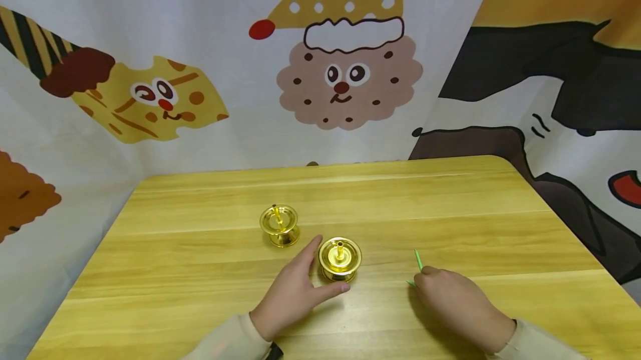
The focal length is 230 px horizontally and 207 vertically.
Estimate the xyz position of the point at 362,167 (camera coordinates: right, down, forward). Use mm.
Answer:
(120, -40, 639)

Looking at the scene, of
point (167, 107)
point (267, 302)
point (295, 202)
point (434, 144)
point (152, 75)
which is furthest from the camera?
point (434, 144)

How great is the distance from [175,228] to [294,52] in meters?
0.481

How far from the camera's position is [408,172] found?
0.620 meters

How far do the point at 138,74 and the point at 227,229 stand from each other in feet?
1.193

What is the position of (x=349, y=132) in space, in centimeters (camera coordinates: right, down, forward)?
(7.4, -12.5, 55.7)

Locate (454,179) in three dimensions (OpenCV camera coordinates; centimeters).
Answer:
(35.0, -0.2, 60.3)

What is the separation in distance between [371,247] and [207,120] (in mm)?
454

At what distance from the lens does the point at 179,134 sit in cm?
52.0

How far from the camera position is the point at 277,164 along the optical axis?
2.110 ft

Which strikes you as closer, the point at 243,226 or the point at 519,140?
the point at 243,226

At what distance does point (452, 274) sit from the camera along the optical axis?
354mm

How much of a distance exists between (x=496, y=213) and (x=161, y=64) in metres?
0.750

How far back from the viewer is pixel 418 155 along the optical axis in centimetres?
64.3

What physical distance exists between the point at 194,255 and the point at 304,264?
27.3 cm

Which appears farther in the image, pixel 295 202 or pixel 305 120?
pixel 295 202

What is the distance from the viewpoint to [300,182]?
0.608 meters

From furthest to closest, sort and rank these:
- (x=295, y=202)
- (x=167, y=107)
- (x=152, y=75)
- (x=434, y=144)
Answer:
(x=434, y=144), (x=295, y=202), (x=167, y=107), (x=152, y=75)

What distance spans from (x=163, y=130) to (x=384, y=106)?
47.7 centimetres

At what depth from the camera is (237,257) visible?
474 millimetres

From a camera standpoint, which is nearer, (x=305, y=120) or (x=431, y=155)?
(x=305, y=120)

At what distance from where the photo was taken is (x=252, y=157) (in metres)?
0.612

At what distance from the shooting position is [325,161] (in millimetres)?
643
